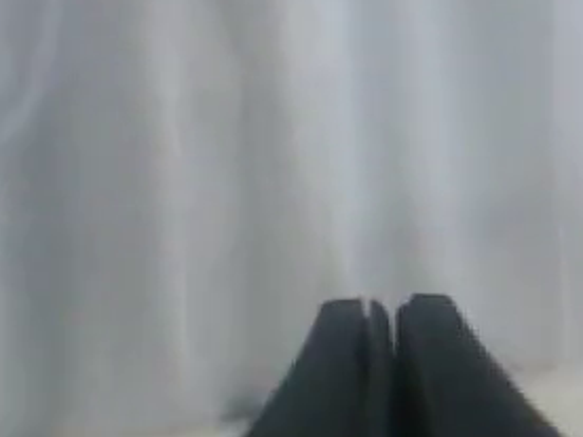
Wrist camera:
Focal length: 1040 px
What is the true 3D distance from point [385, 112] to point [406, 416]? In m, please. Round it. Around 0.59 m.
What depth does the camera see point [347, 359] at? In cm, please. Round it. Around 10 cm.
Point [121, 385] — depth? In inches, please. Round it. Around 28 in.
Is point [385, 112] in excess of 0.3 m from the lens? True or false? True.
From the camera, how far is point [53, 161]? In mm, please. Around 674 mm.
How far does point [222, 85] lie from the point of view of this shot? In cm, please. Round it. Around 66 cm.
